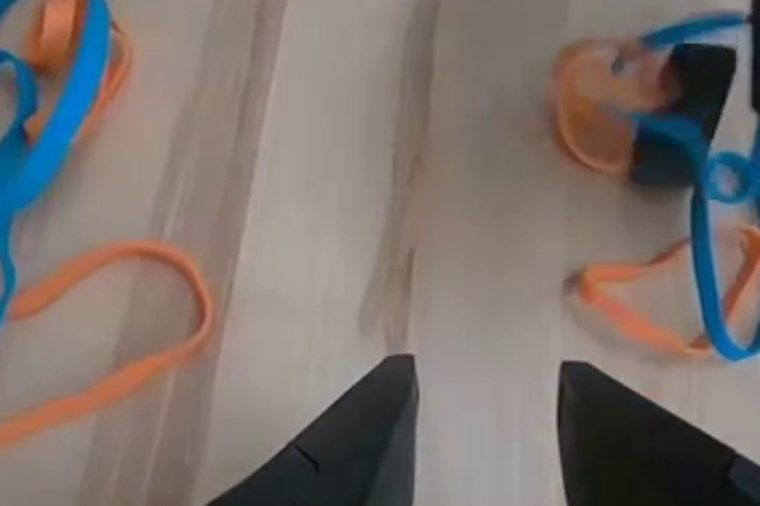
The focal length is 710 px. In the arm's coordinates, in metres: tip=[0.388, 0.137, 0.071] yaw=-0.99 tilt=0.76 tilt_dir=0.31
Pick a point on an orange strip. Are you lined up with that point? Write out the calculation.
Orange strip: at (68, 409)
Going straight down, the gripper lands at: (395, 443)
Error right in the picture ≈ -0.078 m
Error up in the picture ≈ 0.005 m
Picture right, in the arm's axes = (cos(yaw), sin(yaw)) = (cos(-0.99), sin(-0.99)) = (0.549, -0.836)
Picture up, in the arm's axes = (-sin(yaw), cos(yaw)) = (0.836, 0.549)
Move = error right · picture right + error up · picture up = -0.078 · (0.549, -0.836) + 0.005 · (0.836, 0.549) = (-0.039, 0.068) m
New position = tip + move = (0.388, 0.137) + (-0.039, 0.068) = (0.349, 0.205) m
Length of the move = √((-0.039)² + 0.068²) = 0.078 m
Lined up (within 0.02 m)? 0.078 ≥ 0.02, so no
